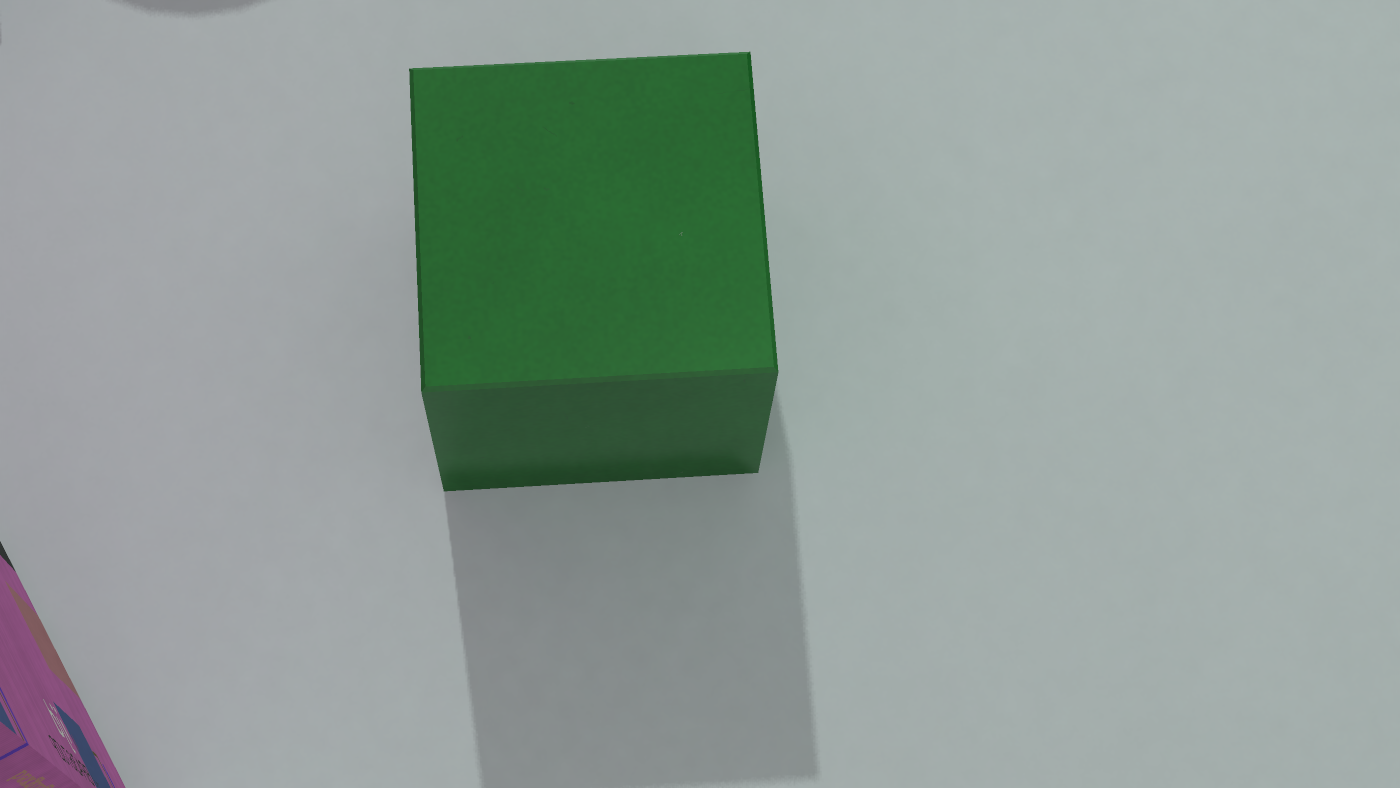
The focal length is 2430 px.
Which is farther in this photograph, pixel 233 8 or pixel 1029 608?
pixel 233 8

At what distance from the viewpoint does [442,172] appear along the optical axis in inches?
11.30

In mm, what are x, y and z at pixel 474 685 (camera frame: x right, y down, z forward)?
(-29, 37, 309)

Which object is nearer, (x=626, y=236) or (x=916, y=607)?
(x=626, y=236)

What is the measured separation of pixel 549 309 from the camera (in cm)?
28.2

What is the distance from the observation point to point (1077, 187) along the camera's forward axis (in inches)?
13.16

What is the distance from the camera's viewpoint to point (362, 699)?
0.308 meters

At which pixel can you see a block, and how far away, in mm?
(592, 270), 284 mm

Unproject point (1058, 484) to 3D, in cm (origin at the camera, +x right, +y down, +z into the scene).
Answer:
(4.7, 1.2, 32.1)

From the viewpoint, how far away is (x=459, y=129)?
11.37 inches

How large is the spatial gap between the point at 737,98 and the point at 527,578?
0.069 m

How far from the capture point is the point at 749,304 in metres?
0.283

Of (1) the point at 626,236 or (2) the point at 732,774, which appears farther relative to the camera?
(2) the point at 732,774

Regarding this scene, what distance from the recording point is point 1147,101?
0.339 m

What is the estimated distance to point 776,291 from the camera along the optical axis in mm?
328

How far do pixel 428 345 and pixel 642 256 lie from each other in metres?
0.027

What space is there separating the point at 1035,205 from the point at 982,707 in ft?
0.231
